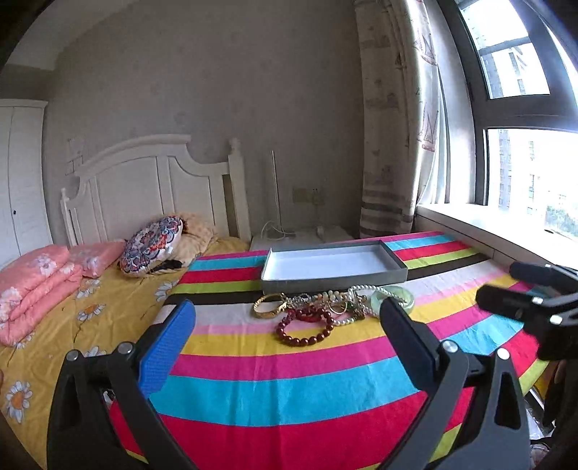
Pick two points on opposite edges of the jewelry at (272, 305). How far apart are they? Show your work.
Real size ≈ 6.2 cm
Edge pixels: (252, 309), (287, 303)
Apparent size = √((287 - 252)² + (309 - 303)²) = 36 px
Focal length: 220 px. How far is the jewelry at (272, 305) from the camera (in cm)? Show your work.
Distance = focal length × real size / apparent size = 220 × 6.2 / 36 = 37.9 cm
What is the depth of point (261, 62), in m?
0.966
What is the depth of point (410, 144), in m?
0.681
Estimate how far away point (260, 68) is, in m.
0.980
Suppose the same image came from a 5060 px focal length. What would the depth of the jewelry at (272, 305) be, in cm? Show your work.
Distance = focal length × real size / apparent size = 5060 × 6.2 / 36 = 871.4 cm
